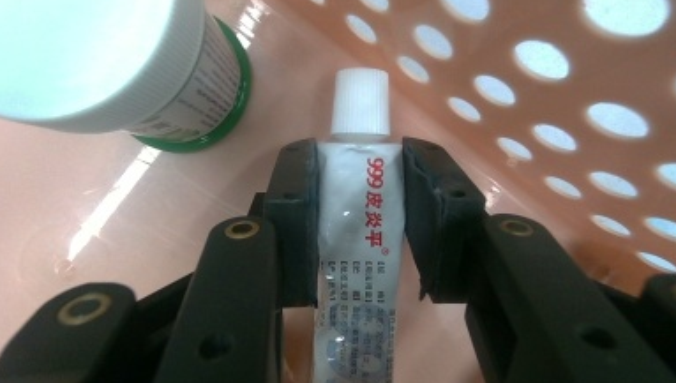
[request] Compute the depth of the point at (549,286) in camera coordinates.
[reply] 2.2in
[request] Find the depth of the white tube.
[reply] 3.5in
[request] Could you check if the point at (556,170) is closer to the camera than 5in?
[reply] yes
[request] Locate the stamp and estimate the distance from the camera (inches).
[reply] not in the image
